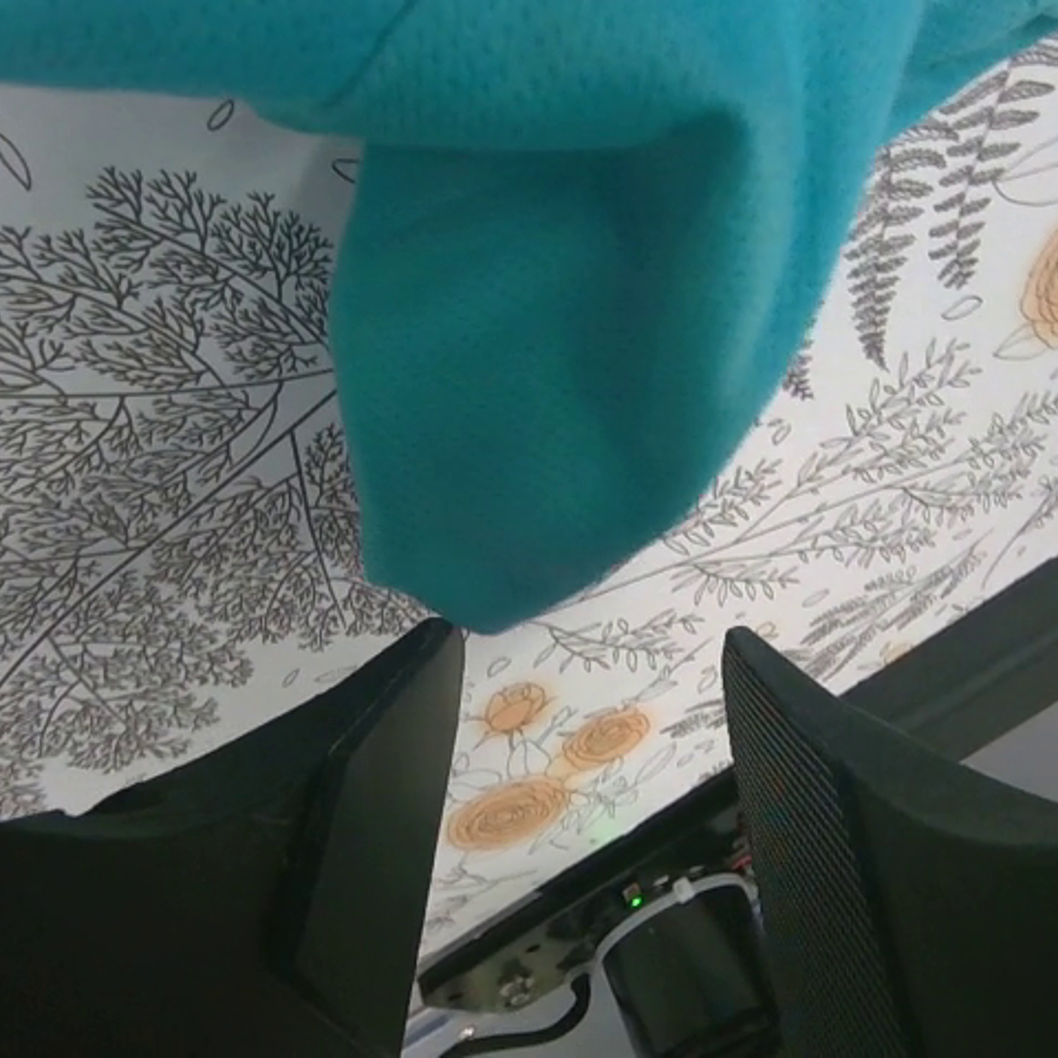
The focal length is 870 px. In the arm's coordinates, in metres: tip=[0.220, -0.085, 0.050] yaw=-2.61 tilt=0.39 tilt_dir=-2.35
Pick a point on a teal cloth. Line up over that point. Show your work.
Teal cloth: pixel (607, 188)
Going straight down, the gripper lands at: (516, 498)
Gap right in the image ~ 0.009 m
Gap up in the image ~ 0.072 m
Image right, in the arm's axes = (cos(yaw), sin(yaw)) = (cos(-2.61), sin(-2.61)) = (-0.862, -0.507)
Image up, in the arm's axes = (-sin(yaw), cos(yaw)) = (0.507, -0.862)
Move = gap right * image right + gap up * image up = 0.009 * (-0.862, -0.507) + 0.072 * (0.507, -0.862) = (0.029, -0.067) m
New position = tip + move = (0.220, -0.085) + (0.029, -0.067) = (0.249, -0.152) m
Distance to move = sqrt(0.029**2 + (-0.067)**2) = 0.073 m
Lined up already (within 0.02 m)? 0.073 >= 0.02, so no
